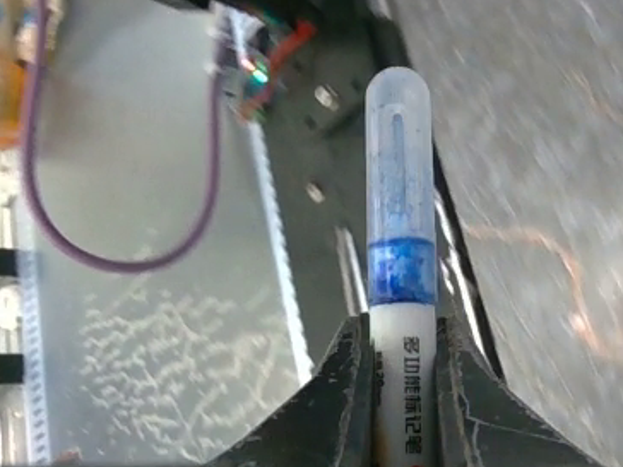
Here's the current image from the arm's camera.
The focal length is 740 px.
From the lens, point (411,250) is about 12 cm away.
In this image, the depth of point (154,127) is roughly 59 cm.
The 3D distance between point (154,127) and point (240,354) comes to 21 cm.
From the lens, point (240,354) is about 47 cm away.
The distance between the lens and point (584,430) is 29 cm.
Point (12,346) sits 75 cm from the camera.
